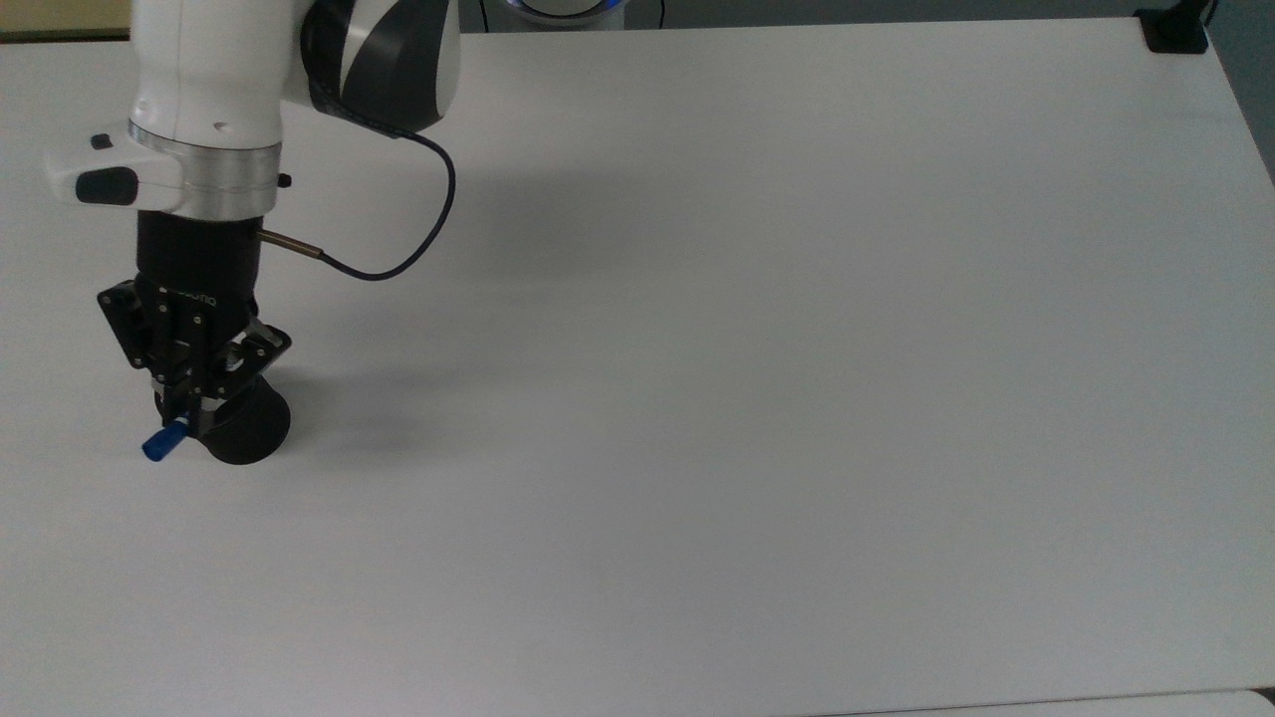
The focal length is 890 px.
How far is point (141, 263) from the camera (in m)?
0.564
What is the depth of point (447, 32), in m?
0.594
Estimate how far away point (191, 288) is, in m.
0.565
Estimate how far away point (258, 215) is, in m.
0.595
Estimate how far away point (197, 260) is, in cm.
55.7
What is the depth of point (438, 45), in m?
0.586
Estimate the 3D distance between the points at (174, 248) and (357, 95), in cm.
15.1
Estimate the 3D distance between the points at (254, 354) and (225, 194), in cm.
11.6
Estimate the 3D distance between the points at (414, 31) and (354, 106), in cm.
6.7
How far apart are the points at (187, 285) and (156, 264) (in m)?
0.022
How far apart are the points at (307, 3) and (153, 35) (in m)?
0.105
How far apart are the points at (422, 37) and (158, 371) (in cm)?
29.7
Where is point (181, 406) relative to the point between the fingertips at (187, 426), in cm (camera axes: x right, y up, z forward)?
-0.3, 1.5, -0.3
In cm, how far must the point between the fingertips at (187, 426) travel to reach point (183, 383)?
3.4
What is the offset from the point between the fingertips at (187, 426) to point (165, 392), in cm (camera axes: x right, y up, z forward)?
-0.4, 2.6, -2.3
